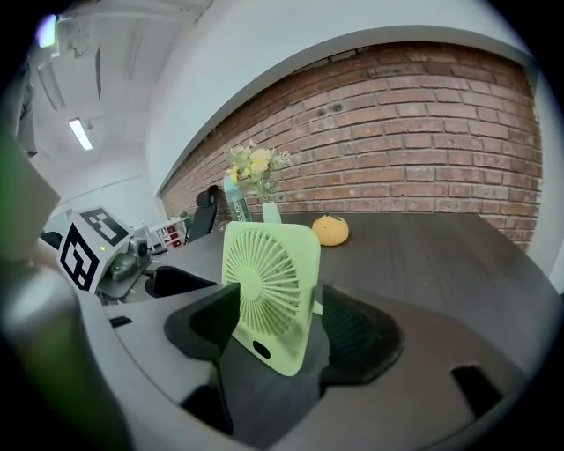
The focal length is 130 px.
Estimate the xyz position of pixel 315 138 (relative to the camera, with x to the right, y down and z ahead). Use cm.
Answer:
(15.4, -35.9, 51.4)

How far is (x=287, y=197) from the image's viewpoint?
2.313 ft

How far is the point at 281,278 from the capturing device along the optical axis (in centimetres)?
10.4

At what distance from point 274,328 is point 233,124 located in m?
1.000

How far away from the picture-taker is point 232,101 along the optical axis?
0.544 m

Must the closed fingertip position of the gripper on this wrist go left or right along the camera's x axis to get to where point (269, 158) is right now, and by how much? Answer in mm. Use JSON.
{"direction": "left", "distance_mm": 26}

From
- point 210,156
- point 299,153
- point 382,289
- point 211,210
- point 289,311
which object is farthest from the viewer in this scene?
point 210,156

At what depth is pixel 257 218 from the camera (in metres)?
0.760

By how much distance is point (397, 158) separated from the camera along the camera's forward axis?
1.205 feet

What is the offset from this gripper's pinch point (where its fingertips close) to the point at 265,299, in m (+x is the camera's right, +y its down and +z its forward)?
(-0.006, 0.021, 0.010)

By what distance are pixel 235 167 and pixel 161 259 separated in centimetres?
50.5

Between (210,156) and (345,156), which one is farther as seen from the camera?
(210,156)

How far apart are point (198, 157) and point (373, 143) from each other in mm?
1362

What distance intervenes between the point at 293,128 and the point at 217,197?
82.6 centimetres

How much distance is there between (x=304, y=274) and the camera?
9.8cm

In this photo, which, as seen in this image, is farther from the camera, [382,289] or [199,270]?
[199,270]

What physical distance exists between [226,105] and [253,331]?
2.995 ft

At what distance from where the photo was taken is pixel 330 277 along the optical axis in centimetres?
23.5

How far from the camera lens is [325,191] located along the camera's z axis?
57.7cm

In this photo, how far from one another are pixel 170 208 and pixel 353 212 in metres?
3.427

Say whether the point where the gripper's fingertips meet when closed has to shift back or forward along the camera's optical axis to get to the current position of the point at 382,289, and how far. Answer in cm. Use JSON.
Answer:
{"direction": "forward", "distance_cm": 6.6}

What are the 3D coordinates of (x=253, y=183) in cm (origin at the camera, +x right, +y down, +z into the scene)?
(-8.3, -12.1, 41.2)

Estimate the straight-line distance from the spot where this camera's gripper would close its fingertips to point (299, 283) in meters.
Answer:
0.024

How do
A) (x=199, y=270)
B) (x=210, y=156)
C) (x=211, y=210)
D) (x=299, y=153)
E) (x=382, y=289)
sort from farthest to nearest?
(x=210, y=156) > (x=211, y=210) > (x=299, y=153) > (x=199, y=270) > (x=382, y=289)

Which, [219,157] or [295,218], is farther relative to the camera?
[219,157]

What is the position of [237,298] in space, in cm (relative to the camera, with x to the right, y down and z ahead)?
(-2.9, 5.4, 8.3)

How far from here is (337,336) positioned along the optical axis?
0.061 meters
